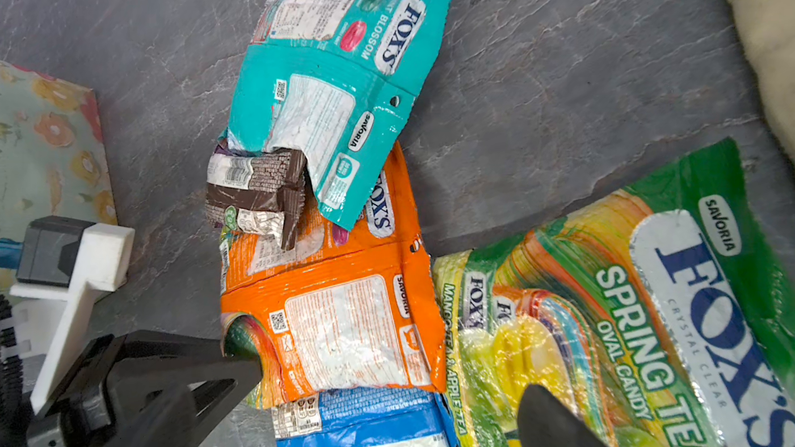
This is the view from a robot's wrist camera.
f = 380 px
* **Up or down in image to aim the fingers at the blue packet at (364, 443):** down
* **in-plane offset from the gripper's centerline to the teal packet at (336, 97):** left: 1 centimeter, then up: 4 centimeters
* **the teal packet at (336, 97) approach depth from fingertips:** 14 centimeters
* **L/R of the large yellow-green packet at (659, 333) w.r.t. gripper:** right
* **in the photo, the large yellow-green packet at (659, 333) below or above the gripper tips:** above
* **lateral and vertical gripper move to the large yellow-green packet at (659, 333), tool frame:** right: 12 centimeters / down: 3 centimeters
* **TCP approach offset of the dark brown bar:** 14 centimeters
